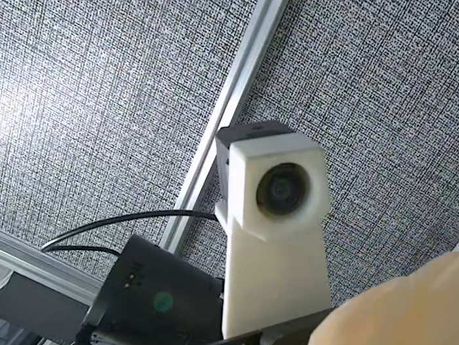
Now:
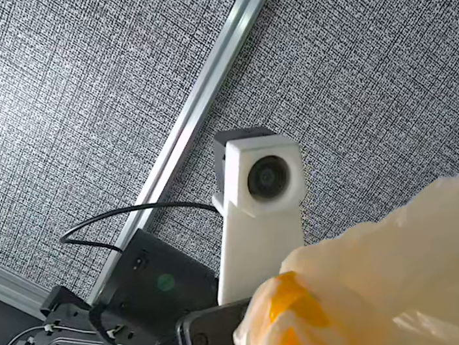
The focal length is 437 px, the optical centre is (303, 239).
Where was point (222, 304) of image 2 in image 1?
moved
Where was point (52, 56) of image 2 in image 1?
[88, 46]
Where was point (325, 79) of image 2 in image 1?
[376, 46]
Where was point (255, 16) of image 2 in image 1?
out of view
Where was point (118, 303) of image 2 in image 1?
moved
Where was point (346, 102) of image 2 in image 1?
[400, 71]
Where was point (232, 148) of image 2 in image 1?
moved
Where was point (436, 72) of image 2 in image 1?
out of view
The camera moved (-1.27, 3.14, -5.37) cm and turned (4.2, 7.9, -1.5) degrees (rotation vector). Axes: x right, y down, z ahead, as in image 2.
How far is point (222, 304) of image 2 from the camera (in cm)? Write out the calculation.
Match in image 1: it moved, so can't triangulate
Depth ≈ 22.3 cm
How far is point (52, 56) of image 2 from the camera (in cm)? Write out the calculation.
Match in image 1: (88, 46)
Lens distortion: small, but non-square pixels can throw off triangulation
Depth ≈ 64.8 cm
